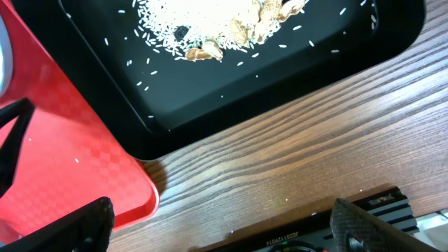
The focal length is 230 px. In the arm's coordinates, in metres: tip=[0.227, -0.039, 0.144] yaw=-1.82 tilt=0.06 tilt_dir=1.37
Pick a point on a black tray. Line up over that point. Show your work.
Black tray: pixel (206, 94)
Where the gripper would land: (231, 97)
Gap right in the picture ≈ -0.026 m
Gap up in the picture ≈ 0.002 m
Picture right, in the arm's axes = (cos(yaw), sin(yaw)) = (cos(-1.82), sin(-1.82)) = (-0.247, -0.969)
Picture up, in the arm's axes = (-sin(yaw), cos(yaw)) = (0.969, -0.247)
Move = gap right * picture right + gap up * picture up = -0.026 * (-0.247, -0.969) + 0.002 * (0.969, -0.247) = (0.008, 0.025) m
Goal = tip + move = (0.227, -0.039) + (0.008, 0.025) = (0.235, -0.014) m
Length of the move = sqrt(0.008^2 + 0.025^2) = 0.026 m
Lined up before the move (within 0.02 m)? 0.026 >= 0.02, so no
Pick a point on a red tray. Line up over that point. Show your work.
Red tray: pixel (77, 168)
Where the gripper would land: (231, 97)
Gap right in the picture ≈ -0.198 m
Gap up in the picture ≈ -0.102 m
Picture right, in the arm's axes = (cos(yaw), sin(yaw)) = (cos(-1.82), sin(-1.82)) = (-0.247, -0.969)
Picture up, in the arm's axes = (-sin(yaw), cos(yaw)) = (0.969, -0.247)
Move = gap right * picture right + gap up * picture up = -0.198 * (-0.247, -0.969) + (-0.102) * (0.969, -0.247) = (-0.050, 0.217) m
Goal = tip + move = (0.227, -0.039) + (-0.050, 0.217) = (0.177, 0.178) m
Length of the move = sqrt((-0.050)^2 + 0.217^2) = 0.223 m
Lined up before the move (within 0.02 m)? 0.223 >= 0.02, so no
